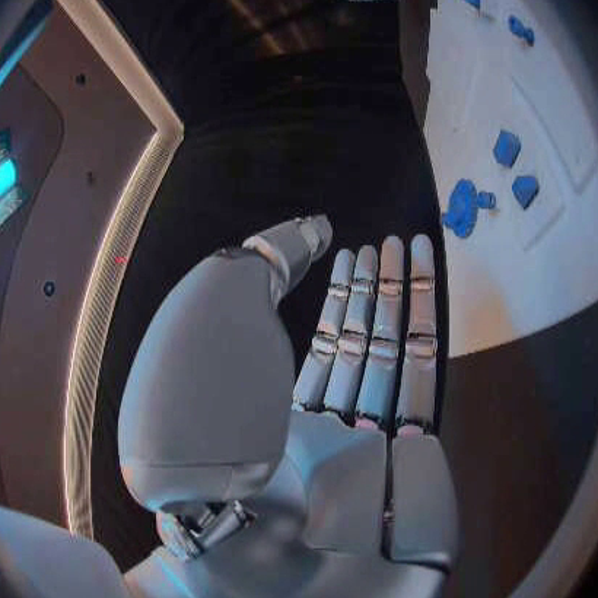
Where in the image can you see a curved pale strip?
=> (111, 280)
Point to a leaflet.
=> Not visible.
